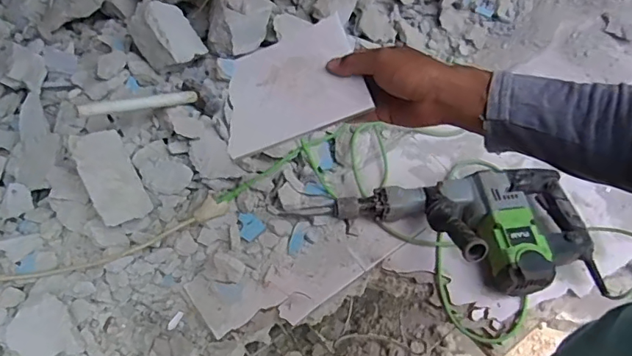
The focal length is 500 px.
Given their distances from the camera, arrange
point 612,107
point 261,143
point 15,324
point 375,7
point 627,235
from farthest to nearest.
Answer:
point 375,7 → point 627,235 → point 15,324 → point 261,143 → point 612,107

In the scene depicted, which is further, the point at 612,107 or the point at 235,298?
the point at 235,298

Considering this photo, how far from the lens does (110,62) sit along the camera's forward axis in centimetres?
117.2

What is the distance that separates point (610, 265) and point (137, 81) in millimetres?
1158

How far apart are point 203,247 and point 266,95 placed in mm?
502

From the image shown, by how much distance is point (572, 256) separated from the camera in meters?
0.930

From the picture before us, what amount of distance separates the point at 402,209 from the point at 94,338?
0.642 metres

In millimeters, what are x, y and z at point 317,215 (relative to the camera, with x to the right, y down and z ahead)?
(1, 79, 1023)

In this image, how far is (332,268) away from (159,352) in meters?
0.367

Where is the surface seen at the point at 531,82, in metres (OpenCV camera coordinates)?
(0.204, -0.090, 0.478)

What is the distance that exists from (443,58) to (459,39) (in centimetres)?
8.1

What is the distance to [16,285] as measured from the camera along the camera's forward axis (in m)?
0.986

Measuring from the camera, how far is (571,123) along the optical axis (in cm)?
44.8

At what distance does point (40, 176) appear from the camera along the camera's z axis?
1.069m

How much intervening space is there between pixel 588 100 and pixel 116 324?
2.818 ft

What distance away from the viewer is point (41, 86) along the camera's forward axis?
1222 millimetres

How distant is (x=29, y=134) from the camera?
1147 mm

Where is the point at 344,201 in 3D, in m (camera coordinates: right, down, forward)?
(0.056, 0.048, 1.003)

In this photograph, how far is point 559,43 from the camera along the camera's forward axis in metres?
1.393

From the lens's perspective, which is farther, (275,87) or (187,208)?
(187,208)

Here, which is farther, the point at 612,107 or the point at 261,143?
the point at 261,143

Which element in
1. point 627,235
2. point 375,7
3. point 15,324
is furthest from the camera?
point 375,7

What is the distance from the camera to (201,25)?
134.2cm
